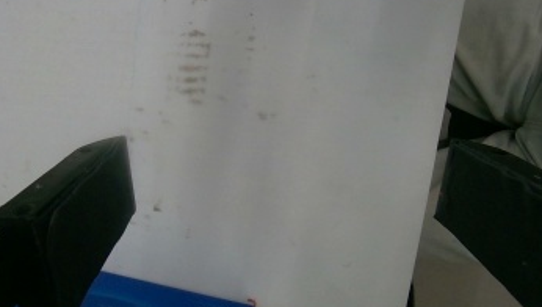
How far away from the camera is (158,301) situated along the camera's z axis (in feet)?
1.094

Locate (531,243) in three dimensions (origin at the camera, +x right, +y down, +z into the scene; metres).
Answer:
(0.051, 0.018, 0.070)

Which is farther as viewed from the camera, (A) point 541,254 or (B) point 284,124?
(B) point 284,124

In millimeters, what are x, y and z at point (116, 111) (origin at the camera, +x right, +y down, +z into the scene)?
(-158, -42, 338)

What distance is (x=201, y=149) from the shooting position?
0.334 metres

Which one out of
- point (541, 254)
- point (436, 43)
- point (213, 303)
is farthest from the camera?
point (213, 303)

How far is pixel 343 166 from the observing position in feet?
1.068

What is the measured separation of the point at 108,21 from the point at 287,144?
219 mm

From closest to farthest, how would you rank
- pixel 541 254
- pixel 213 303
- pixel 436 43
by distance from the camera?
pixel 541 254
pixel 436 43
pixel 213 303

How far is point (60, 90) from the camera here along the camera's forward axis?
34.0 cm

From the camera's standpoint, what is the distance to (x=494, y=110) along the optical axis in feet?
1.521

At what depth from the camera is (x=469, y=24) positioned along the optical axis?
43.7cm

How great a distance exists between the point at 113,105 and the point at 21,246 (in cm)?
30.9

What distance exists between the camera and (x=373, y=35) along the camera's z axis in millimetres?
311

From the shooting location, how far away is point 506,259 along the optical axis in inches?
2.99

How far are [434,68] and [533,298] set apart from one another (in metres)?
0.279

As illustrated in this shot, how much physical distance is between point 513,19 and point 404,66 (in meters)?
0.219

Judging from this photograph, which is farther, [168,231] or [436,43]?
[168,231]

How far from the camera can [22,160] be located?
1.156 feet

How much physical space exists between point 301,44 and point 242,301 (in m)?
0.260

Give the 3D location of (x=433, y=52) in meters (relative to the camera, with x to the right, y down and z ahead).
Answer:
(0.145, -0.091, 0.309)

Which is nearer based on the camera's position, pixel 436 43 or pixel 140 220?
pixel 436 43

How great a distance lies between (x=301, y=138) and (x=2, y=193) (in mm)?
333
